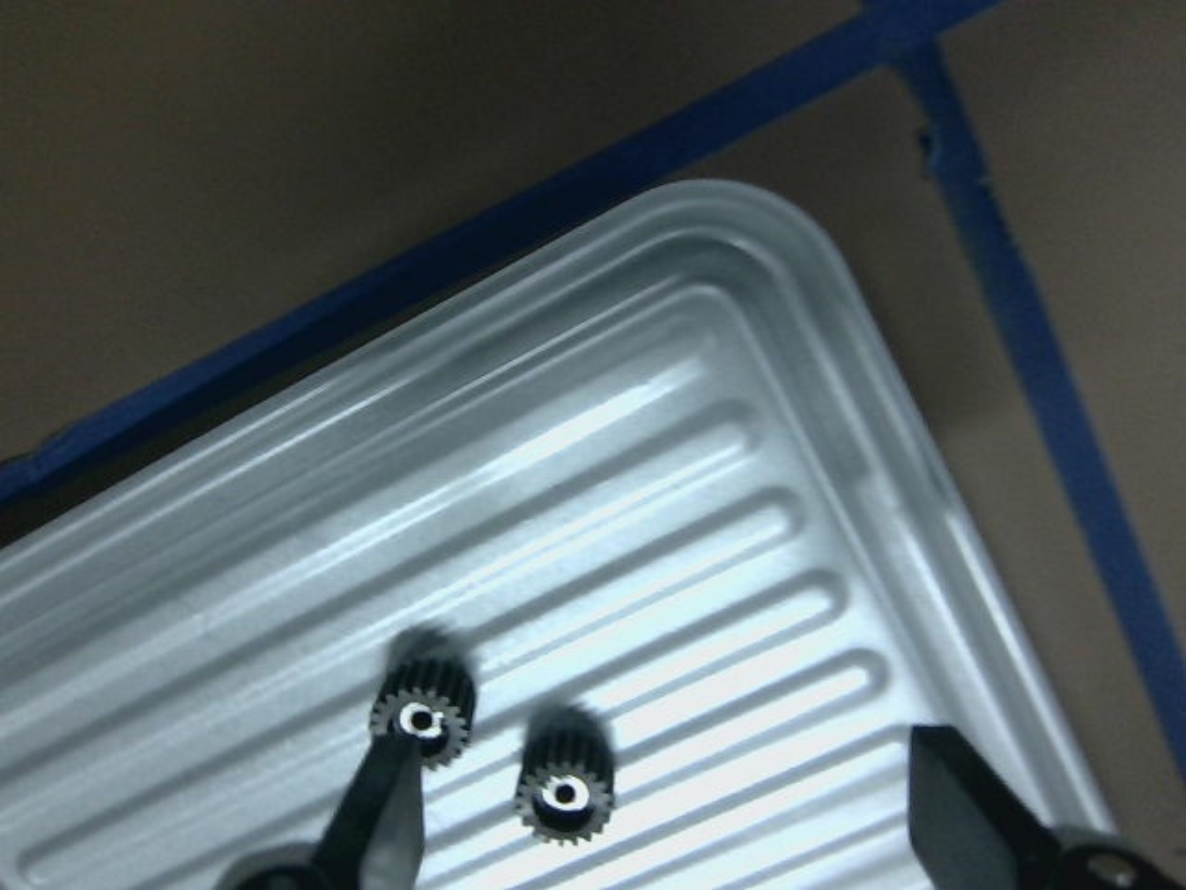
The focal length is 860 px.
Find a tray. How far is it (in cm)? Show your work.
Pixel: (742, 353)
Edge pixels: (34, 534), (977, 534)
Size in the image = 977 − 34 = 943 px
Real size ≈ 19.7 cm
Depth = focal length × real size / size in the image = 860 × 19.7 / 943 = 18.0 cm
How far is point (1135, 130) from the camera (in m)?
0.161
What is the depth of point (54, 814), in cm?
20.0
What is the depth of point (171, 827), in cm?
19.9
